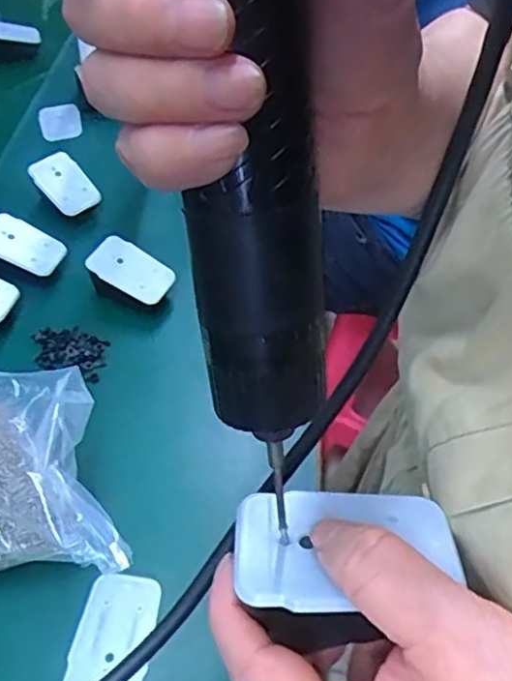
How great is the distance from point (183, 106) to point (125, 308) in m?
0.440

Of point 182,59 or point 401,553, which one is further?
point 401,553

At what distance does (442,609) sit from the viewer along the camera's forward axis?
0.601 ft

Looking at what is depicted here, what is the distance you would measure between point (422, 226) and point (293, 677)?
158 millimetres

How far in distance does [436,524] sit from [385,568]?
0.042 meters

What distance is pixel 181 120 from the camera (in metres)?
0.143

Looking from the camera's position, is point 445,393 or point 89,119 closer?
point 445,393

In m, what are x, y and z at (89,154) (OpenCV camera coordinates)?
(-0.178, -0.199, 0.695)

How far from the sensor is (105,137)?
72.3 cm

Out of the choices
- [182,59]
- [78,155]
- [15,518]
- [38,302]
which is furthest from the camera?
[78,155]

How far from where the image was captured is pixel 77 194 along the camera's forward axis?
63.3 centimetres

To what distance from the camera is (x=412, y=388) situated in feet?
0.853

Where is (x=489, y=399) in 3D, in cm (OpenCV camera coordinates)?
(8.1, 2.0, 23.6)

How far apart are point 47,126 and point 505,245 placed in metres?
0.656

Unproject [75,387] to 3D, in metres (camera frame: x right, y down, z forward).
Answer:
(-0.106, 0.027, 0.386)

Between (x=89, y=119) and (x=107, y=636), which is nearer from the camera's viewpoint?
(x=107, y=636)

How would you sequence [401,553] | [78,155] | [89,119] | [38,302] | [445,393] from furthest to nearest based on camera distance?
[89,119]
[78,155]
[38,302]
[445,393]
[401,553]

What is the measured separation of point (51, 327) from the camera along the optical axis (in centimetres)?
55.1

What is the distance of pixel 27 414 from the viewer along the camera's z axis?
0.408 meters

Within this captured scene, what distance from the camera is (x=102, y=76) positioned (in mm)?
149

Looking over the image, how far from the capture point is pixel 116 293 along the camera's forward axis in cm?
55.8

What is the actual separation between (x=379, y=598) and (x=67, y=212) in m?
0.529

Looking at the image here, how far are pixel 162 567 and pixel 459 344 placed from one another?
271 mm
